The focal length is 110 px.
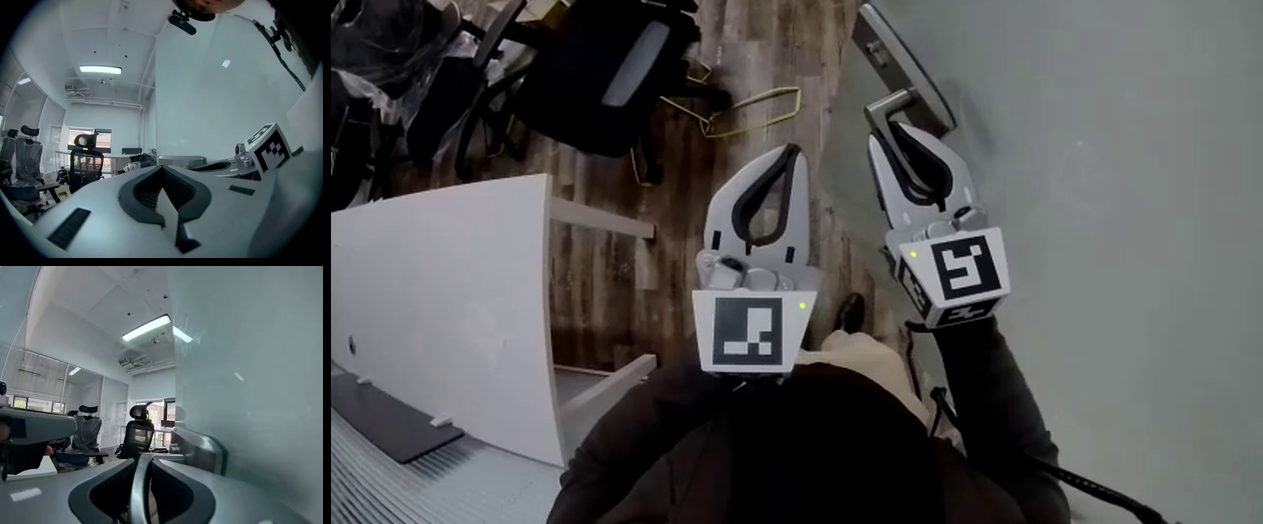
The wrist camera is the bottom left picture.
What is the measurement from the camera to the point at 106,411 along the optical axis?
11.104 feet

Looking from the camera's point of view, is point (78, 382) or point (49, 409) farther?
point (78, 382)

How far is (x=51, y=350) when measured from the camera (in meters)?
1.89

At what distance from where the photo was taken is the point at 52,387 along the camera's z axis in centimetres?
195.8

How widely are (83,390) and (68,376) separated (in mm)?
589

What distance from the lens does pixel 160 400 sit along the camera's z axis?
3947 millimetres

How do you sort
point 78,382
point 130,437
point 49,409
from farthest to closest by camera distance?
point 78,382, point 49,409, point 130,437

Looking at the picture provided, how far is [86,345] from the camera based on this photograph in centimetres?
279.3

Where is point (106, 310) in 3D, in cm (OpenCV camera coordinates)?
(-140.9, -234.1, 237.2)

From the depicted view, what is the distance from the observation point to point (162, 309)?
8.026 ft

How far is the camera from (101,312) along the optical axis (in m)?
2.37

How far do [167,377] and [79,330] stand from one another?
325.7cm

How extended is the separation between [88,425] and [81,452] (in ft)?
1.47

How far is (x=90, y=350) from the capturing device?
2919 mm

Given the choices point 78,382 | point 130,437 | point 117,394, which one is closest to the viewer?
point 130,437

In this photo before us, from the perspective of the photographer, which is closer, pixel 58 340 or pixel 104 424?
pixel 58 340

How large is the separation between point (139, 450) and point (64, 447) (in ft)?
4.35

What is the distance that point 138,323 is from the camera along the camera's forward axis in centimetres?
294.4

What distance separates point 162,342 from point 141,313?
124.6cm

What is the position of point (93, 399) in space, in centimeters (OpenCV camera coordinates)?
(-210.5, 11.4, 301.7)

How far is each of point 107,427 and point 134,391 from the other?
6.014 ft

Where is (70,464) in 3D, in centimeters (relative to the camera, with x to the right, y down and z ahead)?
(-124.1, 94.6, 100.1)
